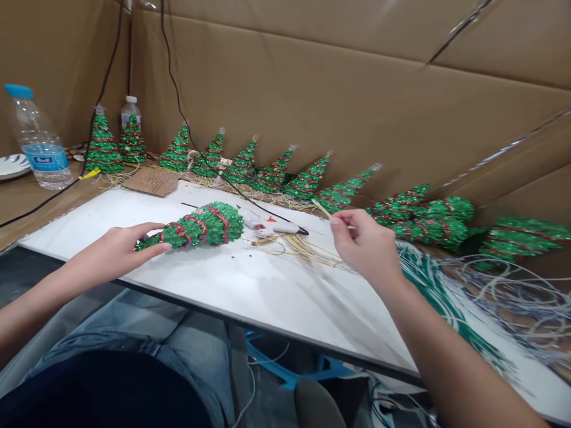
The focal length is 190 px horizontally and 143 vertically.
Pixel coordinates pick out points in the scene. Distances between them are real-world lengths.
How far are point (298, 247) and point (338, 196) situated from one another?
29.8cm

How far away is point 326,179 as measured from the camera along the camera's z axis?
0.740m

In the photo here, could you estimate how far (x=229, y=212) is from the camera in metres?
0.299

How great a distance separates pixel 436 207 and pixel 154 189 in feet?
2.644

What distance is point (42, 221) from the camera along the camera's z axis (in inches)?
6.71

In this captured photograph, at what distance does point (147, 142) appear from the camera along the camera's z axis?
556 millimetres

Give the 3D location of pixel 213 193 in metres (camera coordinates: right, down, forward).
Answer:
(-0.184, -0.078, 0.503)

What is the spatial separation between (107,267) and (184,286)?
12.2cm

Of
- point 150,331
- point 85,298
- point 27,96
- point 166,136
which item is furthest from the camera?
point 166,136

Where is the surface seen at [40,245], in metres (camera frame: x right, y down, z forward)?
(-0.332, 0.063, 0.150)

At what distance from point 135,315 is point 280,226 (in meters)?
0.394

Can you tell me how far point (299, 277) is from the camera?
37.4 centimetres

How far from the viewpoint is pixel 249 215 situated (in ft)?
1.458

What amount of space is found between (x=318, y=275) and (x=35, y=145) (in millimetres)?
598

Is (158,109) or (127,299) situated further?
(158,109)

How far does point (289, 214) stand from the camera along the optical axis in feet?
1.891

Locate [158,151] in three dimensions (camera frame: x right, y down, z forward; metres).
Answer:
(-0.434, -0.315, 0.580)

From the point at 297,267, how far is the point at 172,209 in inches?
11.55

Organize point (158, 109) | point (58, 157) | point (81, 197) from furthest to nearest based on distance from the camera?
point (158, 109)
point (81, 197)
point (58, 157)

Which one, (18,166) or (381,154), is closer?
(18,166)

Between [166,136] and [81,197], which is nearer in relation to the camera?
[81,197]

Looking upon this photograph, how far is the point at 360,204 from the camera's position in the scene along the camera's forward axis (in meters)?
0.817

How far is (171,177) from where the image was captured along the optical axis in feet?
1.525
